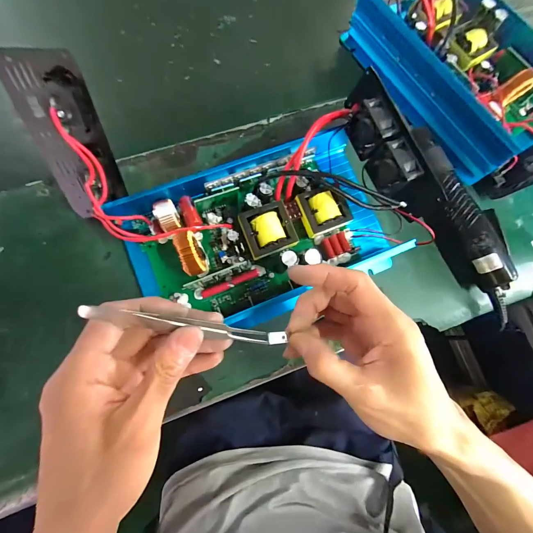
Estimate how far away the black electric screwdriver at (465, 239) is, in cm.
31.0
